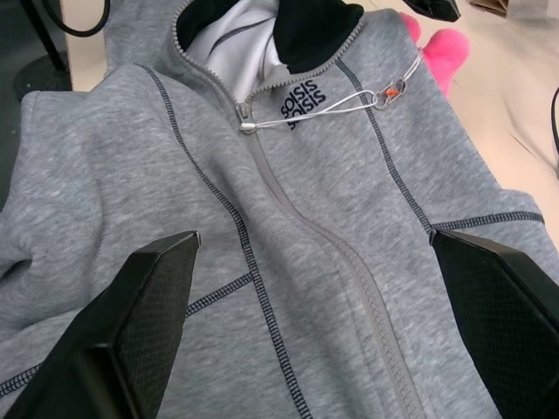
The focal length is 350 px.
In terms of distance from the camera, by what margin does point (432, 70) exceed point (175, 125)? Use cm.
~6.6 centimeters.
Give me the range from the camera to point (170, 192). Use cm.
~20.2 centimeters.
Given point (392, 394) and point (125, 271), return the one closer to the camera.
Point (125, 271).
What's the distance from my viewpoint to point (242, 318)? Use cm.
~18.1 centimeters.
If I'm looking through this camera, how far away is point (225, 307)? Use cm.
~18.3 centimeters.
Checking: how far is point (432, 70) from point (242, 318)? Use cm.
~25.3 centimeters.
